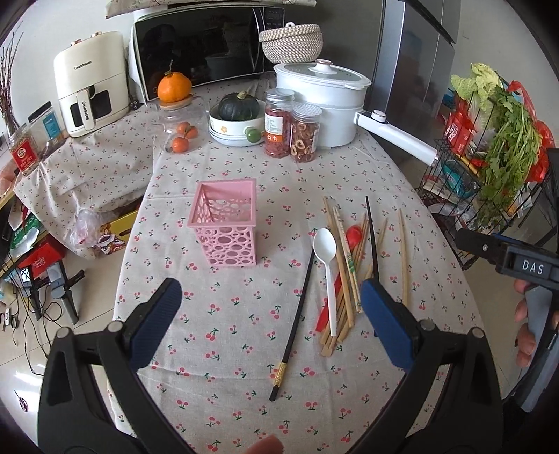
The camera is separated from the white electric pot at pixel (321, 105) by 39.1 centimetres.
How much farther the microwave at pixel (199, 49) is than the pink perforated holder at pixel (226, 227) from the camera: 19.9 centimetres.
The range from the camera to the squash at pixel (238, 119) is 45.0 centimetres.
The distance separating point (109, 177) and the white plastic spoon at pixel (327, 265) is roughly 64.3 centimetres.
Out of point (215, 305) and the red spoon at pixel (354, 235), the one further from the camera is the red spoon at pixel (354, 235).
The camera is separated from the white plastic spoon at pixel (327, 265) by 28.4 centimetres.
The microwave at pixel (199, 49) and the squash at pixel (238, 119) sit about 26.4 centimetres from each other.
